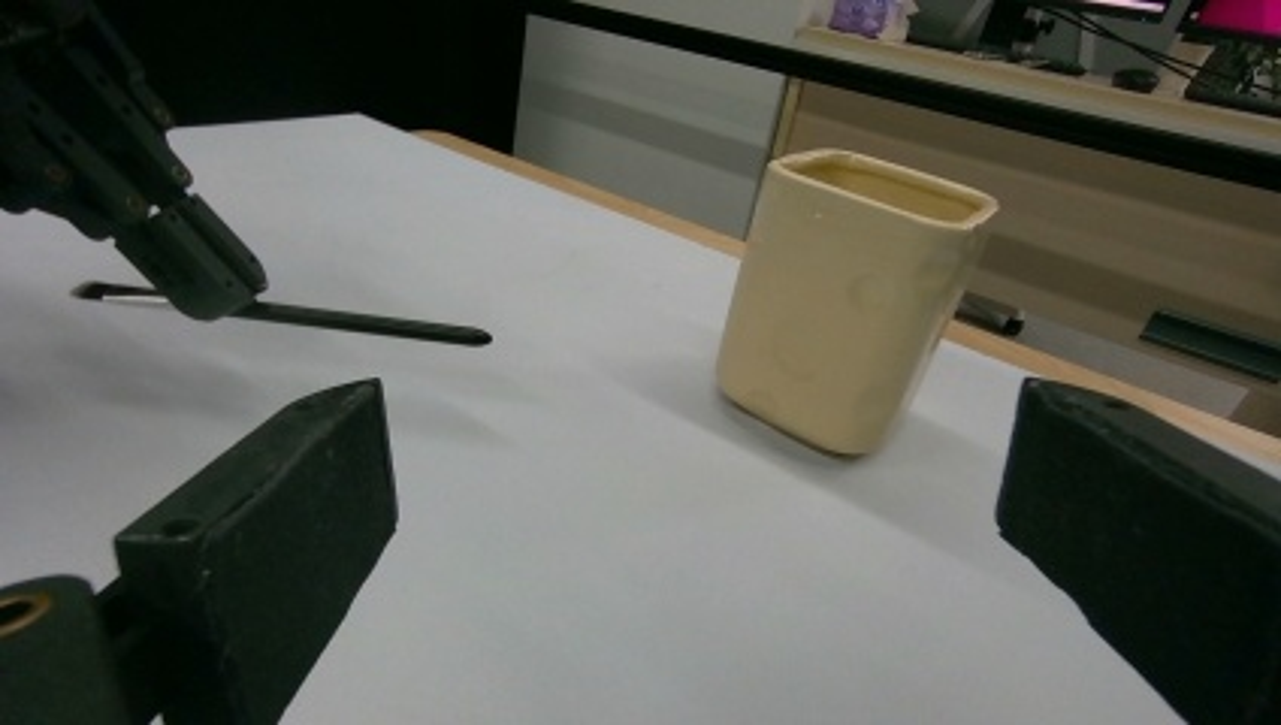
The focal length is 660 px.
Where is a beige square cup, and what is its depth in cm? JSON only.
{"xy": [853, 294], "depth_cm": 24.4}
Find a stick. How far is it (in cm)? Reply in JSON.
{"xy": [364, 321], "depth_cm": 26.0}
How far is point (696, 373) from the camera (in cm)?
32.6
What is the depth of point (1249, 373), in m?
1.14
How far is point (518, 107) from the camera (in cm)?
181.8
